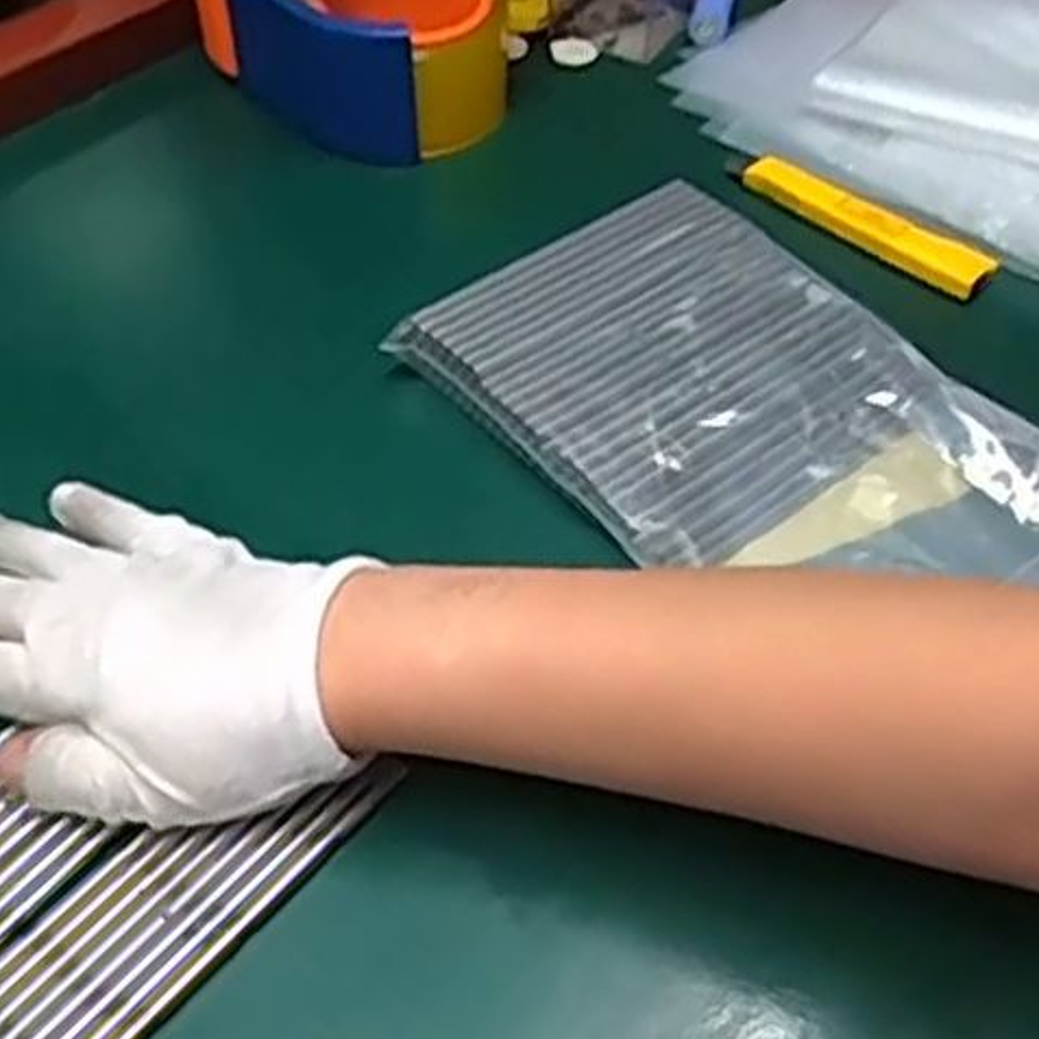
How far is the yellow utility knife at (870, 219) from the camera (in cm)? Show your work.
Edges: (746, 165), (985, 283)
Physical span across the line of sight ≈ 11.2 cm
Span in pixels = √((985 - 746)² + (283 - 165)²) = 267 px
Focal length ≈ 1370 px
Depth = focal length · physical span / span in pixels = 1370 · 11.2 / 267 = 57.5 cm
